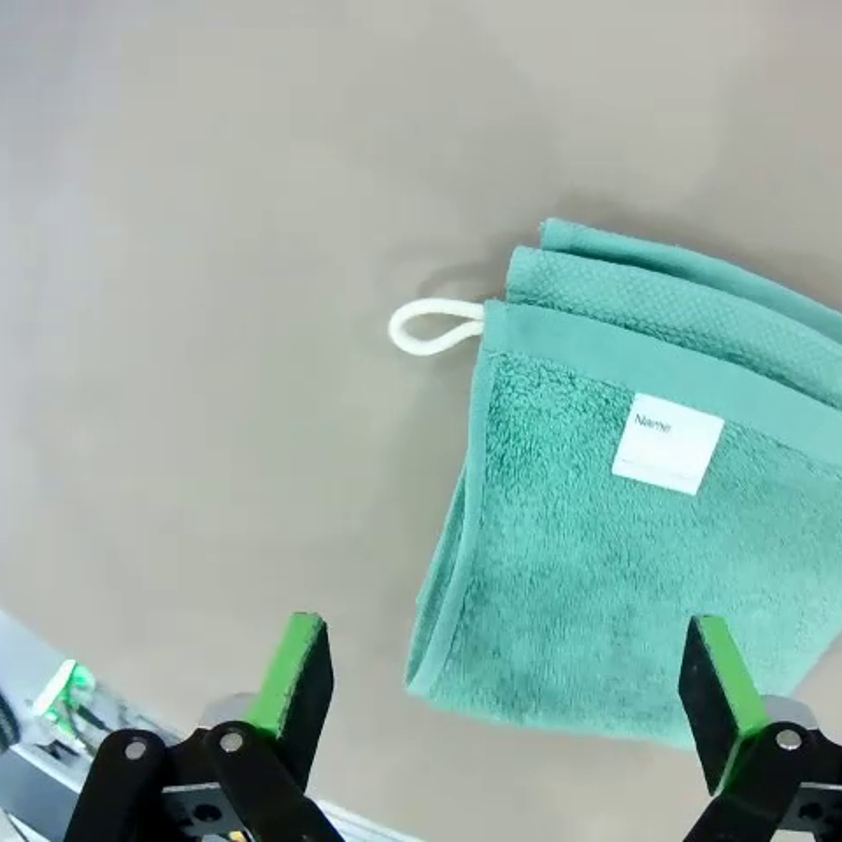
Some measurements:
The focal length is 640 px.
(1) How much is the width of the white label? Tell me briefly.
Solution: The true width of the white label is 3.0 cm.
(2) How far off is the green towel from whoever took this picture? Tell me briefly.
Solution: The camera sees the green towel at a depth of 22.4 cm.
